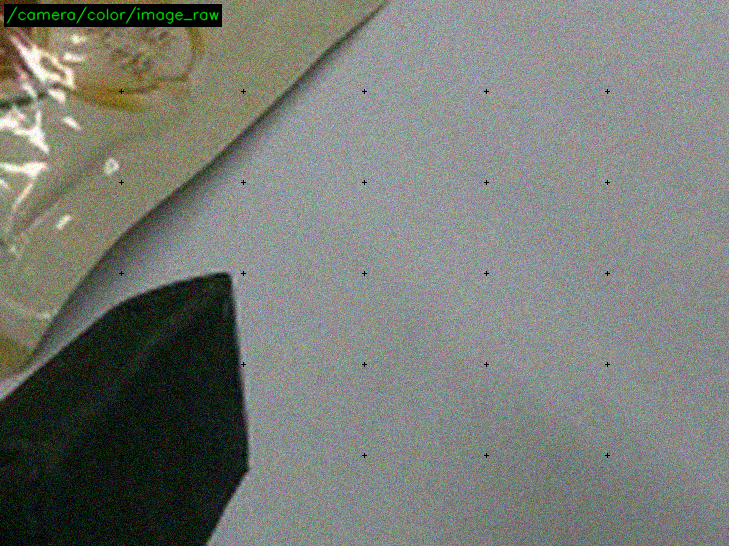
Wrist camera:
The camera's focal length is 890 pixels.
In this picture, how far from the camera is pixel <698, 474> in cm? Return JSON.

{"value_cm": 13.9}

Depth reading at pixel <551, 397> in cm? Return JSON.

{"value_cm": 14.7}

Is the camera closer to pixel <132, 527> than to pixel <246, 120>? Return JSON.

{"value": true}

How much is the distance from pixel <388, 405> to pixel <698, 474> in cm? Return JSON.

{"value_cm": 5.2}

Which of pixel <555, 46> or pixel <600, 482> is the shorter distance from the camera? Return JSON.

{"value": "pixel <600, 482>"}

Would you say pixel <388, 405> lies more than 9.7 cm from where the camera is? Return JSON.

{"value": true}

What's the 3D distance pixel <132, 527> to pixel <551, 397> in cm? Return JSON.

{"value_cm": 8.7}

